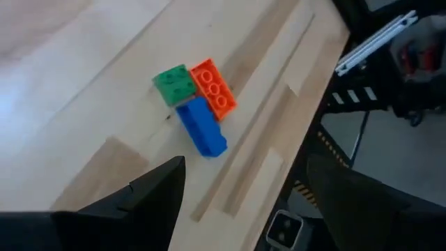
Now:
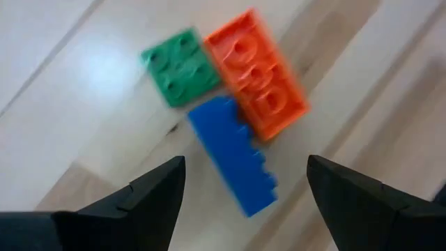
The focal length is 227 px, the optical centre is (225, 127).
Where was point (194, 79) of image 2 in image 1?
[185, 89]
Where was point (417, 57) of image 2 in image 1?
[280, 85]
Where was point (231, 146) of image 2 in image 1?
[206, 120]
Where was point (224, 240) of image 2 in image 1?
[196, 183]
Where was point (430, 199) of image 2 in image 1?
[295, 158]
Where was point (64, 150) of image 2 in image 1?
[106, 128]
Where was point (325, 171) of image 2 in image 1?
on the gripper
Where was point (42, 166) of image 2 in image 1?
[91, 138]
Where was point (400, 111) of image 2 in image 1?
[276, 111]
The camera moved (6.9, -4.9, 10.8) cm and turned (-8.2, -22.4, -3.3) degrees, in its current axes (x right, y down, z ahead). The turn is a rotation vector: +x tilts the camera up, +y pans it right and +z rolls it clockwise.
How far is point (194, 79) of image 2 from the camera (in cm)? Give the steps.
In image 1: (185, 89)
Lens distortion: small
Corrected for the turn = (185, 89) rotated by (8.2, 22.4, 3.3) degrees = (279, 54)
Shift in x = 279 - 194 = 85 px
Pixels from centre = 279 - 225 = 54 px
Depth = (focal length * move right - pixels from centre * move ahead) / shift = (227 * 6.9 - 54 * 10.8) / 85 = (1566.3 - 583.2) / 85 = 983.1 / 85 = 11.6 cm
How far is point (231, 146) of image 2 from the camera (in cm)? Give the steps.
In image 1: (206, 120)
Lens distortion: small
Corrected for the turn = (206, 120) rotated by (8.2, 22.4, 3.3) degrees = (299, 87)
Shift in x = 299 - 231 = 68 px
Pixels from centre = 299 - 225 = 74 px
Depth = (focal length * move right - pixels from centre * move ahead) / shift = (227 * 6.9 - 74 * 10.8) / 68 = (1566.3 - 799.2) / 68 = 767.1 / 68 = 11.3 cm
